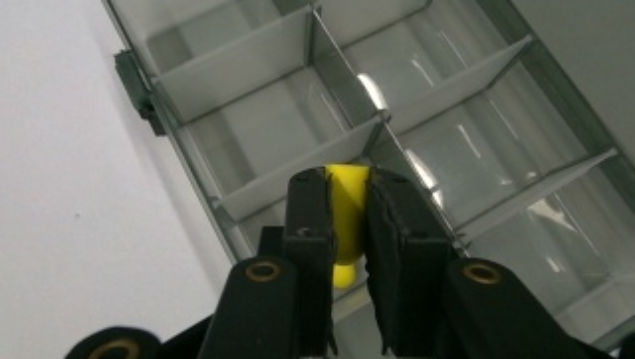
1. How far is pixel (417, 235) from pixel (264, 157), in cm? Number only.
12.0
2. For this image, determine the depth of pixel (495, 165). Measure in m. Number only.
0.186
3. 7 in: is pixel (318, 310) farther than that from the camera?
nope
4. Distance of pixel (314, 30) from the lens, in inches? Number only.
6.4
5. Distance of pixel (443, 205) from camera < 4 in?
nope
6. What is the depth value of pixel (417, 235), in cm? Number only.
7.1
